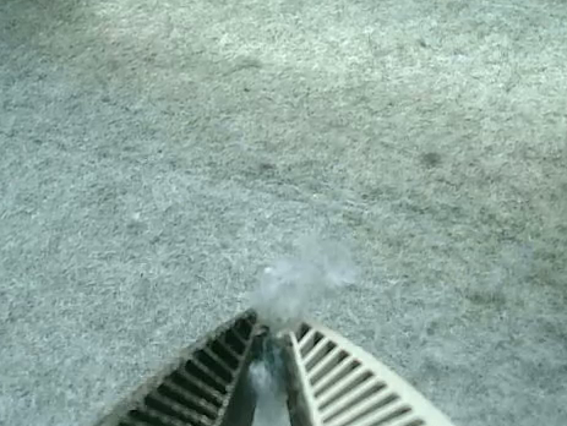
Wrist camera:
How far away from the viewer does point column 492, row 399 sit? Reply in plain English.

The distance from the camera to point column 492, row 399 is 16.8 cm.

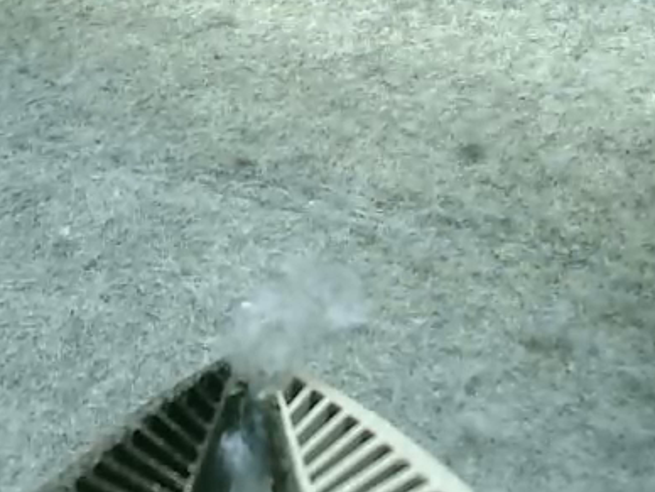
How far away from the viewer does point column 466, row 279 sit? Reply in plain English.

The distance from the camera to point column 466, row 279 is 20.4 cm.

